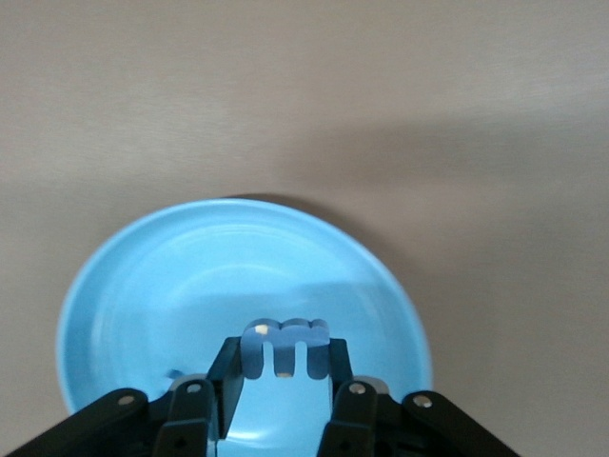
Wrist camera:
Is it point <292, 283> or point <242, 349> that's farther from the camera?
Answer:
Between point <292, 283> and point <242, 349>, the more distant from the lens is point <292, 283>.
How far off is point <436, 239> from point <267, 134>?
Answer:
The real-world distance between point <267, 134> and point <436, 239> is approximately 107 millimeters.
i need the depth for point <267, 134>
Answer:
The depth of point <267, 134> is 193 millimeters.
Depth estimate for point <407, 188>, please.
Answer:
Point <407, 188> appears at a camera distance of 196 millimeters.
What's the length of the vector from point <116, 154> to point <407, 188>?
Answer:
The distance separating point <116, 154> and point <407, 188> is roughly 158 millimeters.
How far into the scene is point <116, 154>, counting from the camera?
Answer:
From the viewpoint of this photo, point <116, 154> is 200 millimeters away.
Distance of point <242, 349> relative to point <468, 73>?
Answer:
The segment joining point <468, 73> and point <242, 349> has a length of 169 millimeters.
